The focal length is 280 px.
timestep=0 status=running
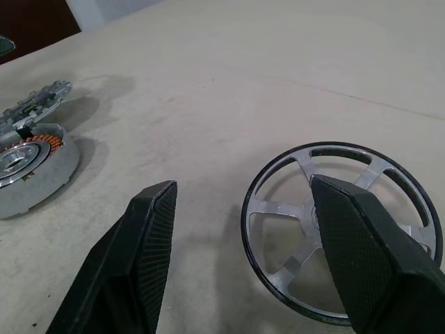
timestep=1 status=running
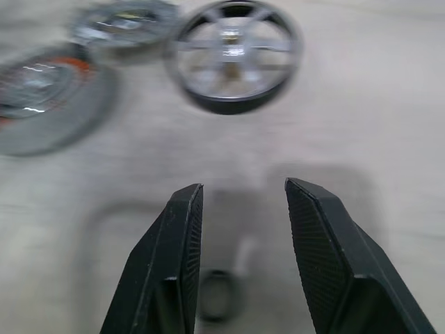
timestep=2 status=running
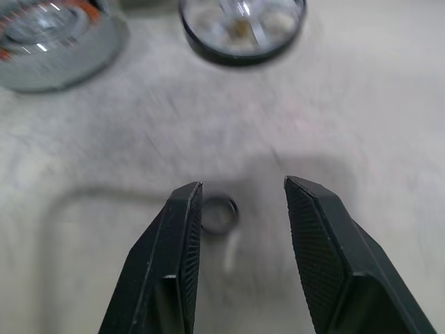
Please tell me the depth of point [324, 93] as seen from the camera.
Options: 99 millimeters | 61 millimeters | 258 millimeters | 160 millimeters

160 millimeters

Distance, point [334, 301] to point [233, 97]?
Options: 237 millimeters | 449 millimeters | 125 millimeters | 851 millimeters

125 millimeters

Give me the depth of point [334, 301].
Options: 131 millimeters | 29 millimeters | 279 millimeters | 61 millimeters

61 millimeters

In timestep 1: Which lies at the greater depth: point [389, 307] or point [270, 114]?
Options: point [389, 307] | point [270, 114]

point [270, 114]

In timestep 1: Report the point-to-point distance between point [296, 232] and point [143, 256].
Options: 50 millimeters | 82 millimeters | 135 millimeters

50 millimeters

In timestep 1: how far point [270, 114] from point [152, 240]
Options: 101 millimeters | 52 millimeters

101 millimeters

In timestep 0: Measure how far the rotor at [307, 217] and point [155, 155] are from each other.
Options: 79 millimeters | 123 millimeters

123 millimeters

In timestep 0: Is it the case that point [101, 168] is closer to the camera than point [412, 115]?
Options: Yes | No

No

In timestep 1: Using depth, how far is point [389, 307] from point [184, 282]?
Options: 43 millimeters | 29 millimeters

43 millimeters

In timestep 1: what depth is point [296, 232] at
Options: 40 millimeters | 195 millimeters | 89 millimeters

89 millimeters

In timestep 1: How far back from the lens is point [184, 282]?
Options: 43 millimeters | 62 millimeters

62 millimeters

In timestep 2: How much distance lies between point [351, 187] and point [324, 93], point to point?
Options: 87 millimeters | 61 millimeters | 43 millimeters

61 millimeters

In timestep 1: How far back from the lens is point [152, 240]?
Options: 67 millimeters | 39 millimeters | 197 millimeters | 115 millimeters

67 millimeters

